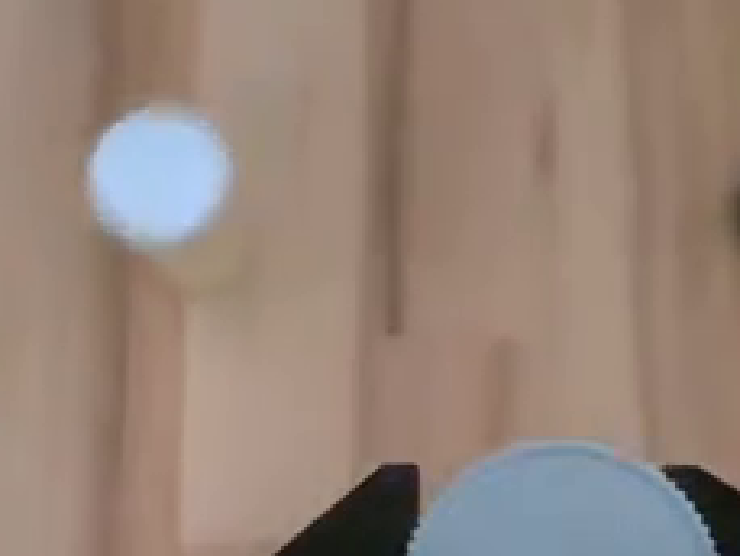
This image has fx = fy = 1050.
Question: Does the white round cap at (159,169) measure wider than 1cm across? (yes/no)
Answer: yes

